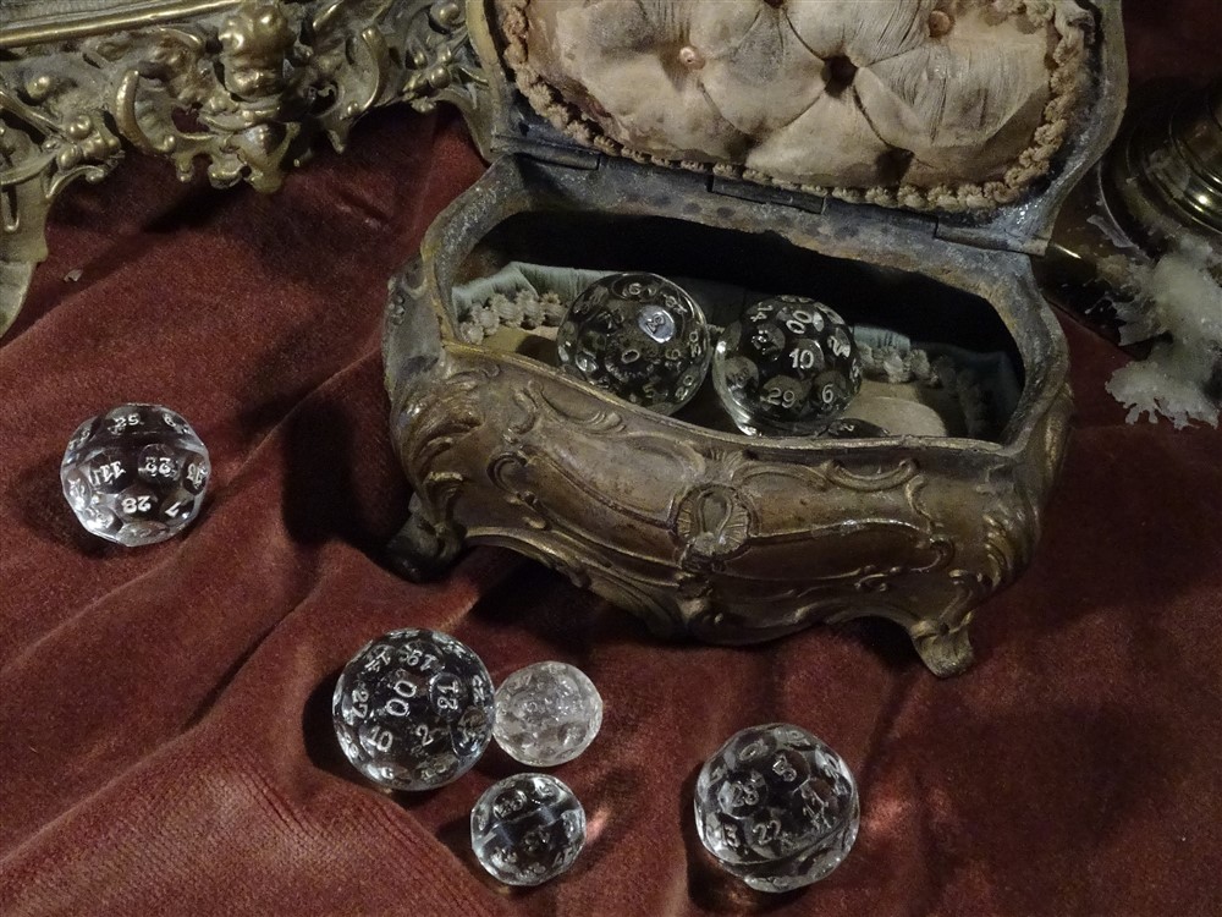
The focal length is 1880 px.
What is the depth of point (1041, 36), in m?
0.37
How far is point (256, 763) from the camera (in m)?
0.37
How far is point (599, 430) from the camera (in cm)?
36.7
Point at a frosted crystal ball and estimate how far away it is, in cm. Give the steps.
Location: (776, 807)
Endpoints: (725, 743), (830, 871)
Apparent size = sqrt((830 - 725)**2 + (871 - 743)**2) = 166 px
Real size ~ 3.2 cm
Depth = focal length * real size / apparent size = 1880 * 3.2 / 166 = 36.2 cm
